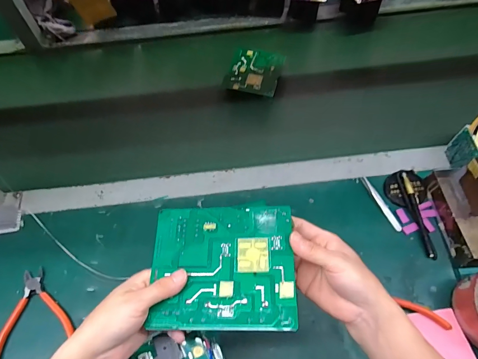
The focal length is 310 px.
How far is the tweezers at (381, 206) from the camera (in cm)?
53.7
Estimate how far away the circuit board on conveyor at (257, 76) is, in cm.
66.6
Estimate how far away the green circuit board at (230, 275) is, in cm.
28.7
